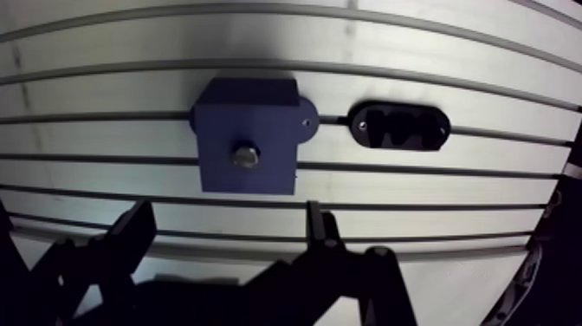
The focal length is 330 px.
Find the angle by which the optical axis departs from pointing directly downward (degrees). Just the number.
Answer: 30
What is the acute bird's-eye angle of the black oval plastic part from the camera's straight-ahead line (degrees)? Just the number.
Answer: 90
